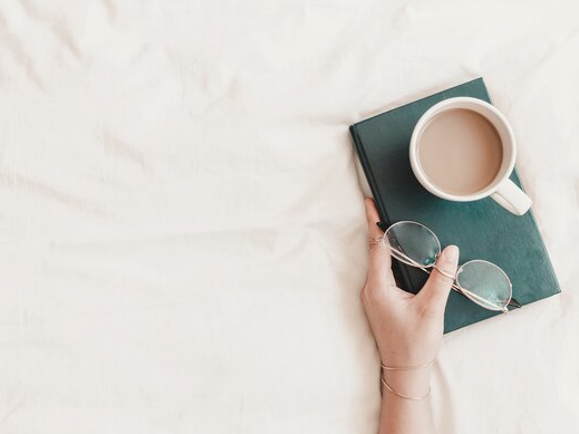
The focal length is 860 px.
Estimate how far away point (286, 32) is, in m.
0.747
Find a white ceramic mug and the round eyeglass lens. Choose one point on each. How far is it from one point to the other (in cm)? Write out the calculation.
White ceramic mug: at (509, 156), depth ≈ 70.4 cm
Round eyeglass lens: at (412, 243), depth ≈ 72.8 cm
Offset in the image plane ≈ 10.4 cm
Depth offset = 72.8 - 70.4 = 2.4 cm
Total distance = sqrt(offset in the image plane^2 + depth offset^2) = sqrt(10.4^2 + 2.4^2) = 10.7 cm
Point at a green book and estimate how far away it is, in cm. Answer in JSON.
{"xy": [450, 217], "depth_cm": 74.2}
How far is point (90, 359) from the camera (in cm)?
71.3
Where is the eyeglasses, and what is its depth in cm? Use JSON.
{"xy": [466, 276], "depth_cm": 73.4}
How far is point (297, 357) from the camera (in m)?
0.726
